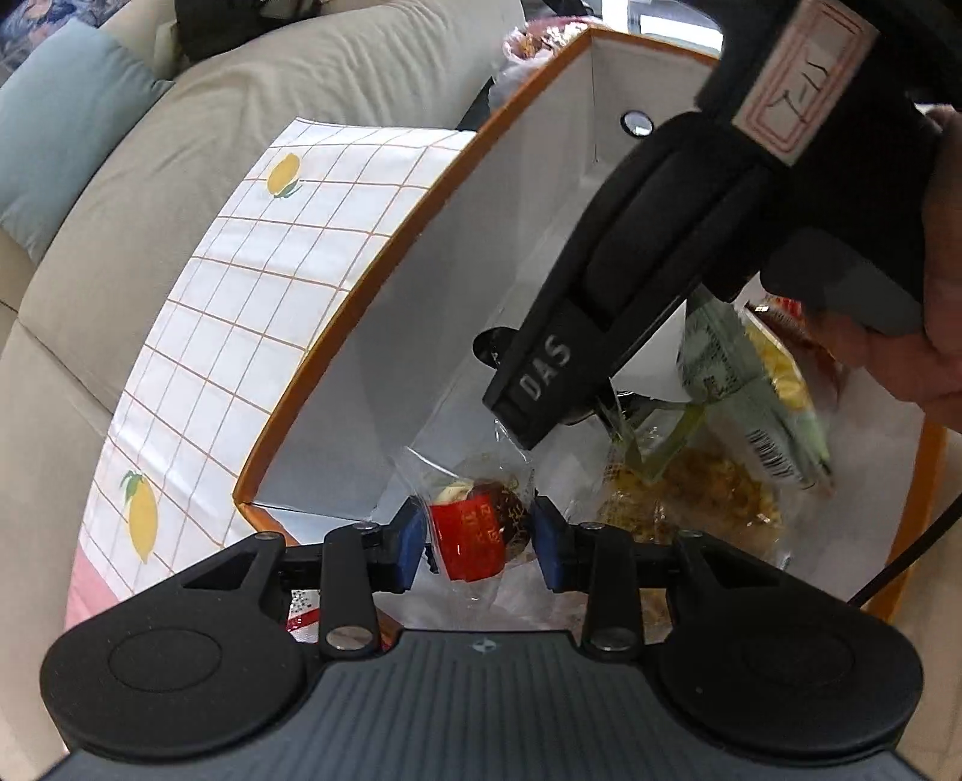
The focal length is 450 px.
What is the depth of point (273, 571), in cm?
7.7
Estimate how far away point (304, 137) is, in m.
0.379
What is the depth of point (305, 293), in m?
0.302
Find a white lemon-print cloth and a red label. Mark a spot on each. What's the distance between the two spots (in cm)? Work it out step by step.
White lemon-print cloth: pixel (299, 231), depth ≈ 32.6 cm
Red label: pixel (466, 527), depth ≈ 12.6 cm
Difference in the image plane ≈ 22.7 cm
Depth difference = 32.6 − 12.6 = 20.0 cm
Distance = √(difference in the image plane² + depth difference²) = √(22.7² + 20.0²) = 30.3 cm
